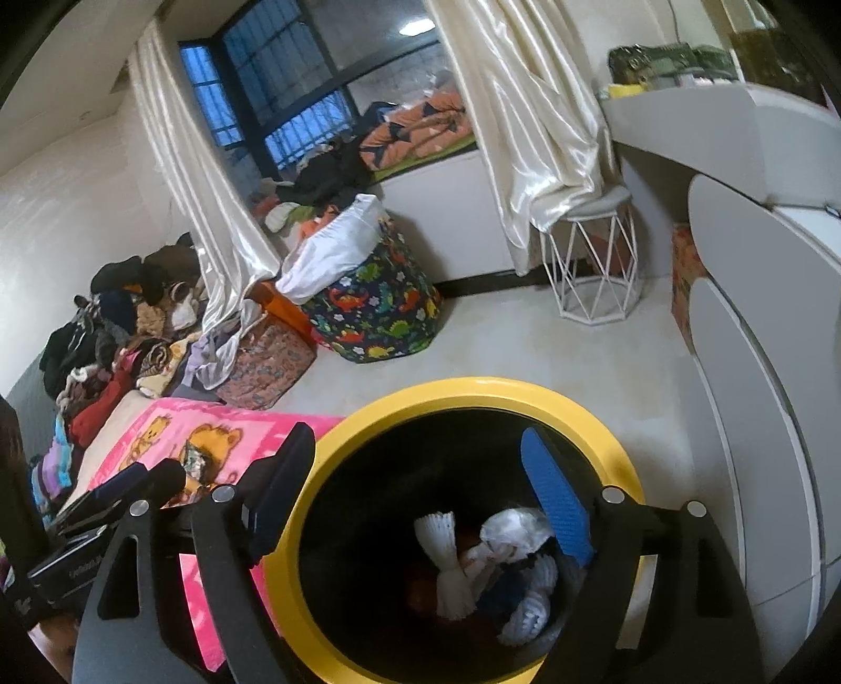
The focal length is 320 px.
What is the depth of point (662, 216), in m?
0.895
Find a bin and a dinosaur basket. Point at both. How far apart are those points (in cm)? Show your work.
Bin: pixel (433, 447), depth: about 29.9 cm
Dinosaur basket: pixel (381, 312), depth: about 117.8 cm
Offset in the image plane: about 26.6 cm
Depth offset = 117.8 - 29.9 = 87.9 cm
Total distance = sqrt(offset in the image plane^2 + depth offset^2) = sqrt(26.6^2 + 87.9^2) = 91.8 cm
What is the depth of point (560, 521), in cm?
7.9
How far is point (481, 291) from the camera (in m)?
1.481
